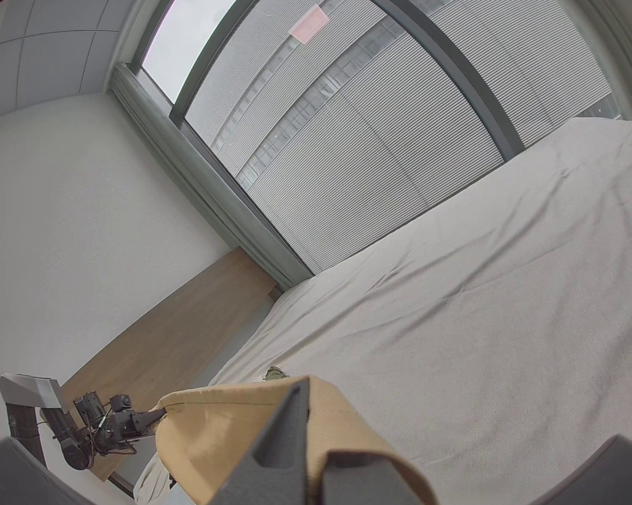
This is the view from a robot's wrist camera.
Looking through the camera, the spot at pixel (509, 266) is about 34.5 cm away.
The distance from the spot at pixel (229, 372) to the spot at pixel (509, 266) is 106.6 cm.
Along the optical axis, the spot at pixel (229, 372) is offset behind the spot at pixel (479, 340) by 58.9 cm.
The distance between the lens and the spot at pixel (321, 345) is 60.9 cm.
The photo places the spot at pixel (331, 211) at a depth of 130.2 cm.
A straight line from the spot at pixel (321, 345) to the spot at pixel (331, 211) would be 86.4 cm long.
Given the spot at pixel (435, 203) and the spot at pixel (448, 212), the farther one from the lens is the spot at pixel (435, 203).
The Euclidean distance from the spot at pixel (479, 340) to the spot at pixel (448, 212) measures 62.5 cm.
